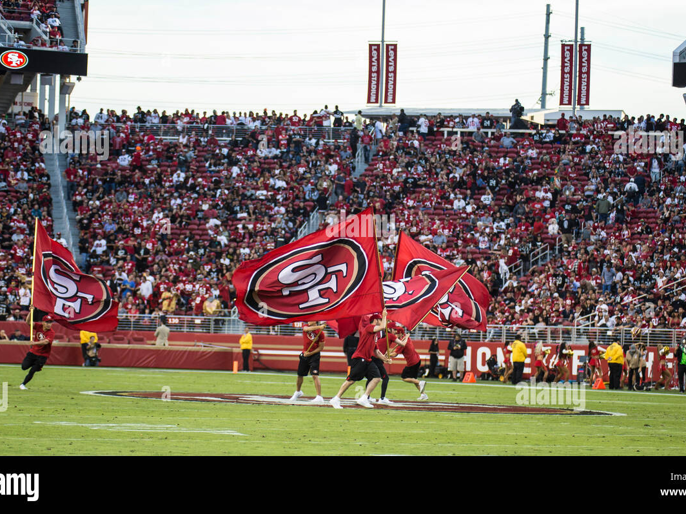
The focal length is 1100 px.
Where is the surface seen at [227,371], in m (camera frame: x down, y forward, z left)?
(3.64, 35.03, 3.66)

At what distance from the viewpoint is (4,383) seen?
956 inches

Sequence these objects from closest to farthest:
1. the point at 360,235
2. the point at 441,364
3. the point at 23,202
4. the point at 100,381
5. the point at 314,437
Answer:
the point at 314,437
the point at 360,235
the point at 100,381
the point at 441,364
the point at 23,202

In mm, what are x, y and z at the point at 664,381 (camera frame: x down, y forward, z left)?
(3568, 31437, -9191)

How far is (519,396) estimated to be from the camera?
25.6m

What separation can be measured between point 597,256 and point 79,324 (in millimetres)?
20848

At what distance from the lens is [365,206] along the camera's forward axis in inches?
1664

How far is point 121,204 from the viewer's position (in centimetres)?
4408

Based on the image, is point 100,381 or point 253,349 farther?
point 253,349

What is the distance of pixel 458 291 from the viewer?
25.6m

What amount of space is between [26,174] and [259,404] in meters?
27.6

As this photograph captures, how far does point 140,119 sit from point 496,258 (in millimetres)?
19121

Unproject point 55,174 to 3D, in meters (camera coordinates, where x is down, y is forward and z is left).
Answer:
(-3.45, 46.23, 12.00)

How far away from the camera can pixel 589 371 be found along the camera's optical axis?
32.3m

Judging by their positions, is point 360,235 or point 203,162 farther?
point 203,162

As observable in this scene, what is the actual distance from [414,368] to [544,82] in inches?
2235

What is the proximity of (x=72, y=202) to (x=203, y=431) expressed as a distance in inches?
1254

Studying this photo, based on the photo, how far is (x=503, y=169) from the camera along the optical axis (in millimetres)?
44372

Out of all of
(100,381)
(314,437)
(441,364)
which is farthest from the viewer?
(441,364)

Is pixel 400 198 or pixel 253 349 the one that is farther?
pixel 400 198

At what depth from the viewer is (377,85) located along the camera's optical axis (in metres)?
57.8

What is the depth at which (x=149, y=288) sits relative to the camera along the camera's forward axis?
128ft

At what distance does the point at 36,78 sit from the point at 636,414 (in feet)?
168
